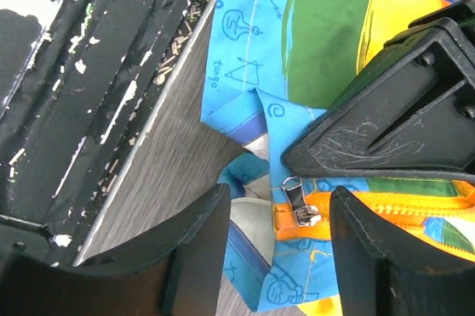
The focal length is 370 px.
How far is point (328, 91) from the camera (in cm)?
22.0
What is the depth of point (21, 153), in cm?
19.7
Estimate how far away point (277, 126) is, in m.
0.15
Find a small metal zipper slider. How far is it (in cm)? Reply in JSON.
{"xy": [308, 217], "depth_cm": 16.2}
